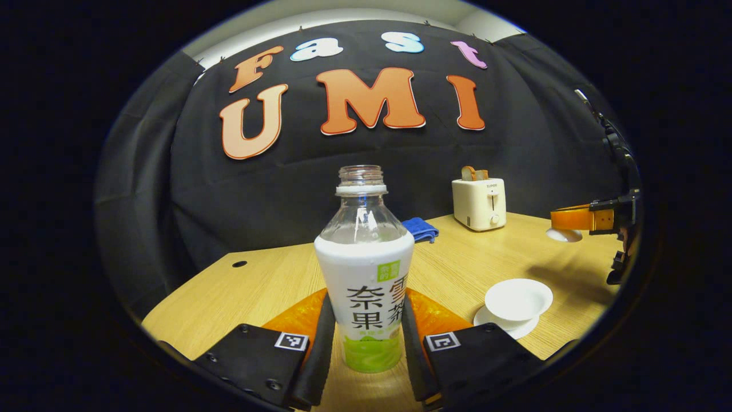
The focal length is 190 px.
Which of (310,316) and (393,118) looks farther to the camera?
(393,118)

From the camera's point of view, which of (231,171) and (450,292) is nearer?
(450,292)

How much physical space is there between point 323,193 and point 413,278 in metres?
0.412

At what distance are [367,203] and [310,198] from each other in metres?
0.514

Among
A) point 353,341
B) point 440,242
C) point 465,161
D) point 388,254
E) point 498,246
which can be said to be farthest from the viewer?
point 465,161

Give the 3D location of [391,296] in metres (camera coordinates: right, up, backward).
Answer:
(0.015, -0.057, -0.093)

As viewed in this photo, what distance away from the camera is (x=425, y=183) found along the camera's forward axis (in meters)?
0.615

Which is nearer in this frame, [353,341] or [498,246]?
[353,341]

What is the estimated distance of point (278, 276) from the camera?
1.236 feet

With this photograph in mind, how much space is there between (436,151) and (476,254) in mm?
421

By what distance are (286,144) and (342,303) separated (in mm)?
584

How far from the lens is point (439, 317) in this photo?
0.086 meters

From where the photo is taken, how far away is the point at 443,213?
0.673 meters

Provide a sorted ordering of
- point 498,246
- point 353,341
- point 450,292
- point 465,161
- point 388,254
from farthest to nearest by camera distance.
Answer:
point 465,161 → point 498,246 → point 450,292 → point 353,341 → point 388,254

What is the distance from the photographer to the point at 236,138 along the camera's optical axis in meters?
0.501

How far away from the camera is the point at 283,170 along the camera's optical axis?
545mm

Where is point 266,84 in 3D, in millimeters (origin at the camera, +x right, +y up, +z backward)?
(-397, 565, -487)

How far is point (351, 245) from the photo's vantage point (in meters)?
0.086

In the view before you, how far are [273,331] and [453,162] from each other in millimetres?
686

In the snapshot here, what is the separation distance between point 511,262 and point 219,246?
3.022 ft

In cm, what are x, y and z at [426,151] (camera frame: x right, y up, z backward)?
(21.3, 22.8, -58.3)

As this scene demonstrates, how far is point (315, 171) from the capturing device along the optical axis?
56.1cm

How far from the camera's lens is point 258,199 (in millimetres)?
550
